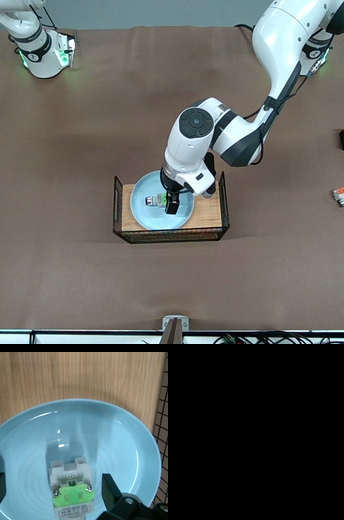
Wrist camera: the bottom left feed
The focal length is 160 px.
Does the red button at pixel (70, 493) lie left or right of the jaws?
right
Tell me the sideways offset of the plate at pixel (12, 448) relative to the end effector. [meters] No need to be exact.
left: 0.03 m
